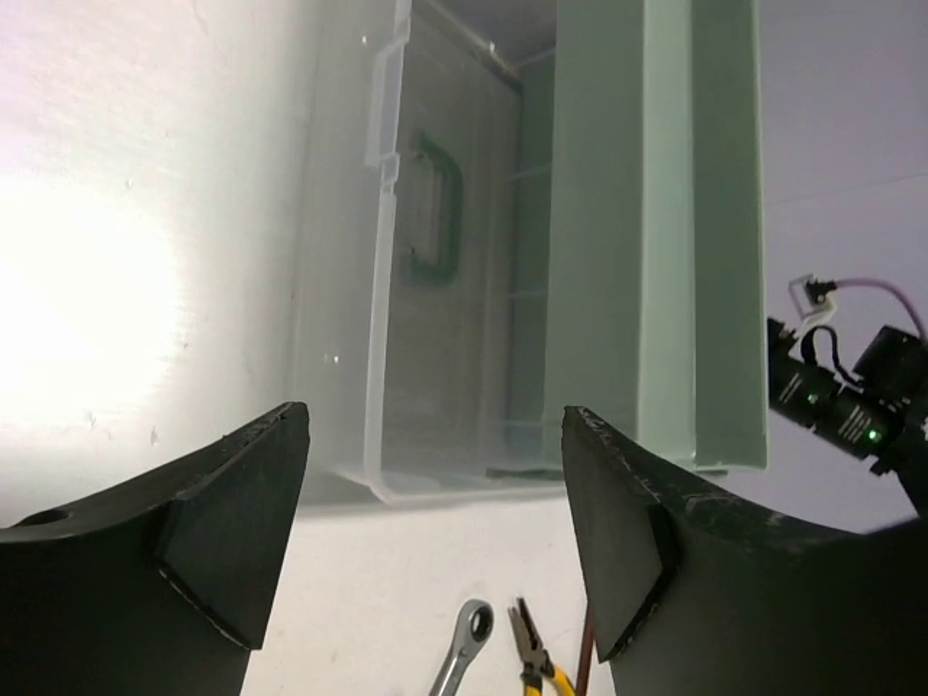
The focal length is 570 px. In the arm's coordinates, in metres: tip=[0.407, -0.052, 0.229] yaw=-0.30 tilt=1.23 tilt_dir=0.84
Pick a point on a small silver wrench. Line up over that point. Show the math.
Small silver wrench: pixel (474, 619)
Spot straight below the gripper: (125, 426)
Offset right in the picture ~ 0.280 m
Offset up in the picture ~ -0.156 m
Picture right, in the arm's axes = (cos(yaw), sin(yaw)) = (cos(-0.30), sin(-0.30)) = (0.955, -0.296)
Picture up, in the arm's axes = (-sin(yaw), cos(yaw)) = (0.296, 0.955)
Move = offset right * picture right + offset up * picture up = 0.280 * (0.955, -0.296) + (-0.156) * (0.296, 0.955) = (0.221, -0.232) m
Target = tip + move = (0.407, -0.052) + (0.221, -0.232) = (0.628, -0.284) m
Length of the move = sqrt(0.221**2 + (-0.232)**2) = 0.320 m
Lined up already (within 0.02 m)? 0.320 >= 0.02, so no
